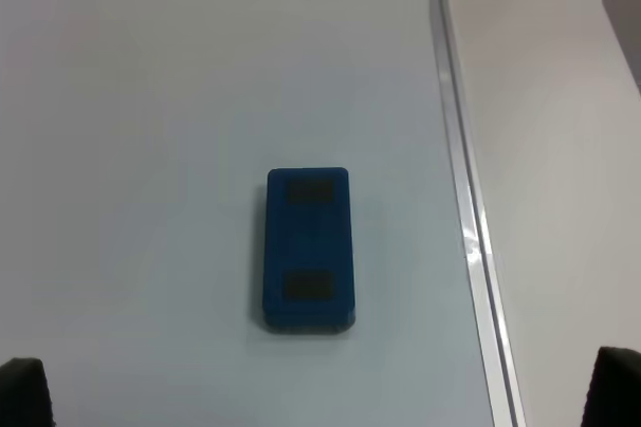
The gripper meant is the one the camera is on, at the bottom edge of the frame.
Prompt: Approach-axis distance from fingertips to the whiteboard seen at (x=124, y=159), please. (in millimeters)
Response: 369

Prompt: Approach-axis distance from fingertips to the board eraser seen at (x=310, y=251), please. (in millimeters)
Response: 256

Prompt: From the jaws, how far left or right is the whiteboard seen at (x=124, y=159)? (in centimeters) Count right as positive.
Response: -13.4

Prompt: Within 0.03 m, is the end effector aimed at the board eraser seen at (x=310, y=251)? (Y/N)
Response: N.

